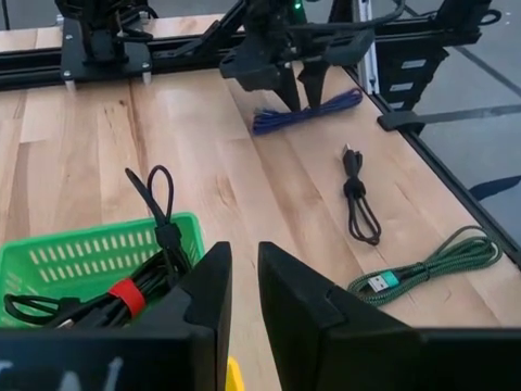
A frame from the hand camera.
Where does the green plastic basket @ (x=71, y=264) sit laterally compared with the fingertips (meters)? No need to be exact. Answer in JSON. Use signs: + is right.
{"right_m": -0.13}
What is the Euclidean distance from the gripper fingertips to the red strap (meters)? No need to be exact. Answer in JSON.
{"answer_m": 0.17}
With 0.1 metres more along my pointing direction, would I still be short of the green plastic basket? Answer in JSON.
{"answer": true}
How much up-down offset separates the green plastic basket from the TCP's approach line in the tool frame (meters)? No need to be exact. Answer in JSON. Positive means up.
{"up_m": -0.10}
